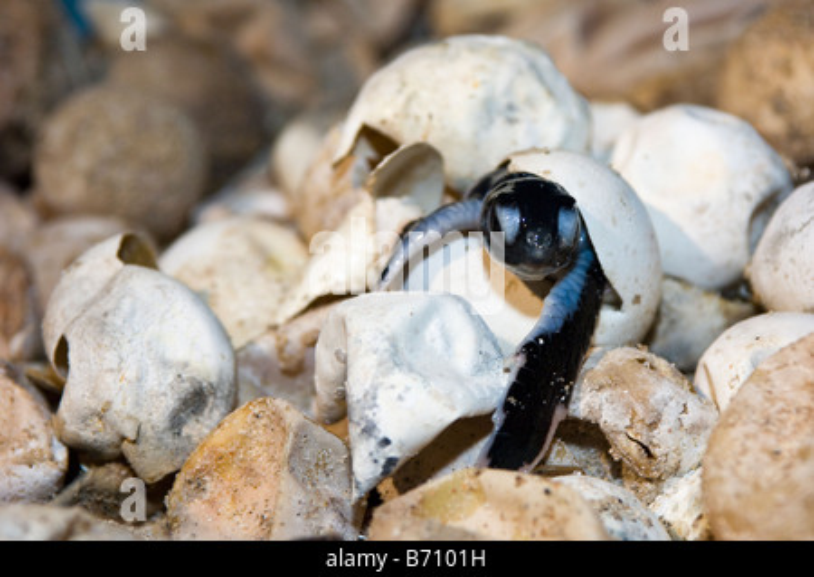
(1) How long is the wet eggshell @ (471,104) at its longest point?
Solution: 42 millimeters
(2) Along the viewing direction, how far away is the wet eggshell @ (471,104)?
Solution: 228 millimeters
